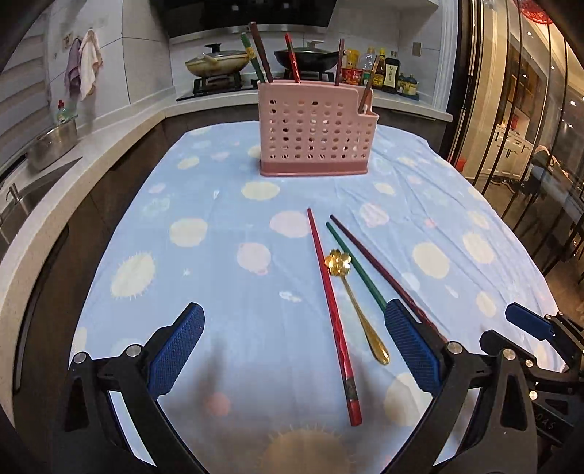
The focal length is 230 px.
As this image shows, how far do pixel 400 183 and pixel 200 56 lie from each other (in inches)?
38.42

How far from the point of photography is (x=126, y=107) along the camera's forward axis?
1.872ft

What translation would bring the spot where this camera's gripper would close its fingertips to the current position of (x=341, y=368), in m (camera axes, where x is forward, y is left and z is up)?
(0.016, -0.037, -0.065)

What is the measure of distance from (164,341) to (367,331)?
0.154 metres

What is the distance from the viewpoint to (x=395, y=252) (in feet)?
0.769

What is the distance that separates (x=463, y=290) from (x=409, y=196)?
0.571ft

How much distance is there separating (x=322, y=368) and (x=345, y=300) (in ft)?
0.215

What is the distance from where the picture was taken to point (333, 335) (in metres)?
0.168

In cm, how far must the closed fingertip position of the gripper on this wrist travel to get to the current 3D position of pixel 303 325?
5.9

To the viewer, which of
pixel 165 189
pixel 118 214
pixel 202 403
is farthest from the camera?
pixel 118 214

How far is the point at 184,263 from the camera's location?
0.701 feet

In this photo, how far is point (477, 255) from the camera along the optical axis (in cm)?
23.2

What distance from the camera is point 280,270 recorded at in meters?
0.213

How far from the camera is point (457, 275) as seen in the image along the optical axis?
8.29 inches

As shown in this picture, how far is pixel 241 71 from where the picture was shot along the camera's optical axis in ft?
3.337

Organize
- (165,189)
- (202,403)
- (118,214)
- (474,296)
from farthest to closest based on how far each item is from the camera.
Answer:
(118,214) > (165,189) > (474,296) > (202,403)

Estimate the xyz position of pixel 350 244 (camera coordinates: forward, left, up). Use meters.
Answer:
(0.241, -0.063, -0.009)

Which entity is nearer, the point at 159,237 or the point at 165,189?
the point at 159,237

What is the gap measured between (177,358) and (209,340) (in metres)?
0.092

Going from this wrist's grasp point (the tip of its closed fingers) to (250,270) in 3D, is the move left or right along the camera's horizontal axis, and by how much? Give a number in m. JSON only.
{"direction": "left", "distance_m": 0.041}

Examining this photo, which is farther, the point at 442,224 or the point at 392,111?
the point at 392,111

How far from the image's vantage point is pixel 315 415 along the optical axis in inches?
4.75

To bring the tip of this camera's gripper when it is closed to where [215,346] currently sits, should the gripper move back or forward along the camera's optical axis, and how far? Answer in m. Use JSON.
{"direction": "forward", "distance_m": 0.026}

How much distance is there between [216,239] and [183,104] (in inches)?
27.47

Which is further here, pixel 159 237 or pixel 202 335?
pixel 159 237

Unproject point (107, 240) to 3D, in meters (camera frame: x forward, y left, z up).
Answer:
(0.372, 0.407, -0.009)

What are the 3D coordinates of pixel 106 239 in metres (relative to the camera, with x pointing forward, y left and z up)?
(0.369, 0.408, -0.006)
